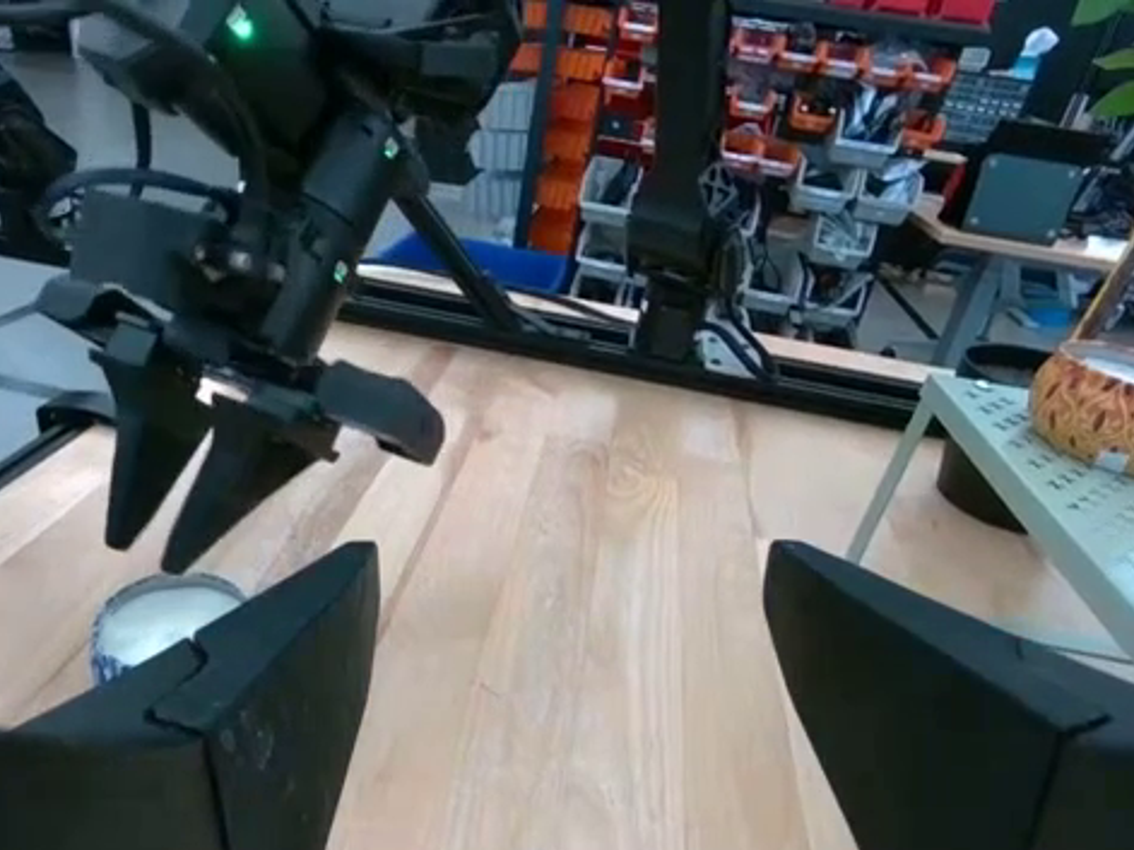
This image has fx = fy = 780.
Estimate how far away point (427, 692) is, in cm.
33.8
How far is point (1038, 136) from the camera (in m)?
1.91
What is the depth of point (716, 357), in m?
0.68
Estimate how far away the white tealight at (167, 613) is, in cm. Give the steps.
True span ≈ 5.0 cm
Opposite edges: (96, 649), (214, 590)
Apparent span = √((214 − 96)² + (649 − 590)²) = 132 px
Depth = focal length × true span ÷ apparent span = 780 × 5.0 ÷ 132 = 29.5 cm
